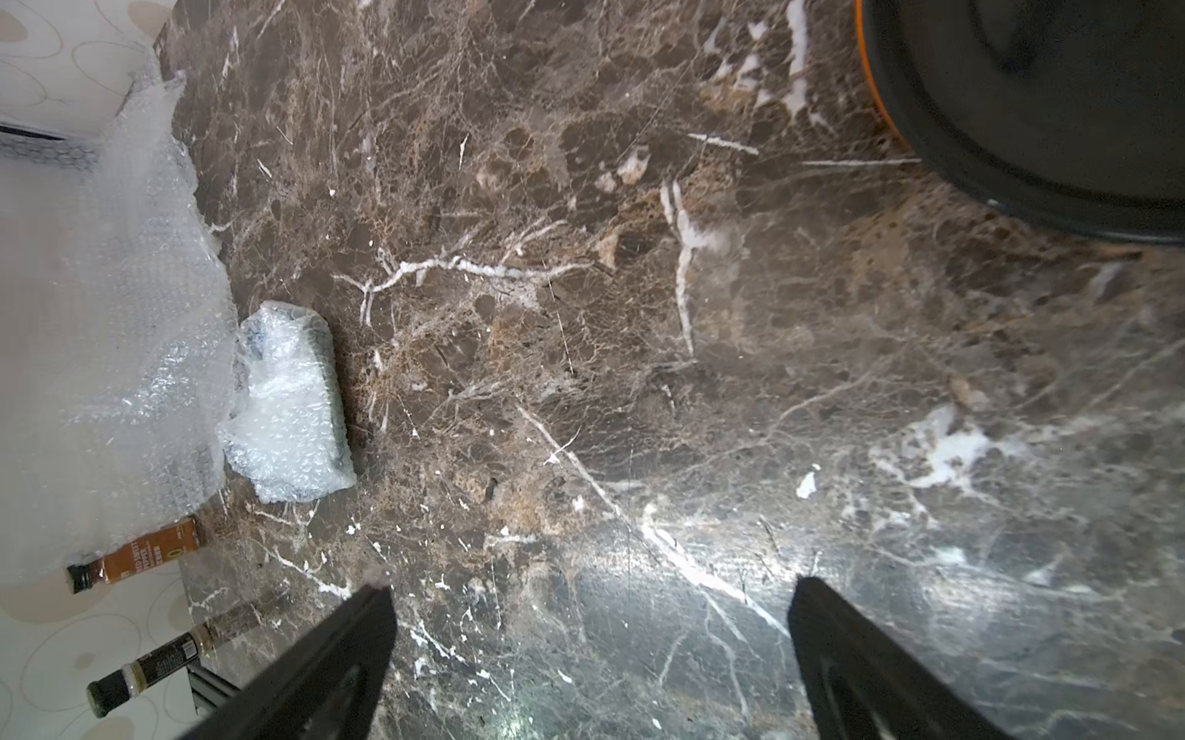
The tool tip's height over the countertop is 106 mm.
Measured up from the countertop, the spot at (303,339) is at 23 mm.
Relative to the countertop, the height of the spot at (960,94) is 23 mm.
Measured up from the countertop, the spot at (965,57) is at 19 mm.
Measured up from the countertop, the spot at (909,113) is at 24 mm.
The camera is 182 mm above the countertop.
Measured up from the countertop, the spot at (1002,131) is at 24 mm.
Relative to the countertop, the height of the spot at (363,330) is 0 mm.
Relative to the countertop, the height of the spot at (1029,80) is 16 mm.
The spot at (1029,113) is 20 mm above the countertop.
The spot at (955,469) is 0 mm above the countertop.
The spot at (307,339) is 20 mm above the countertop.
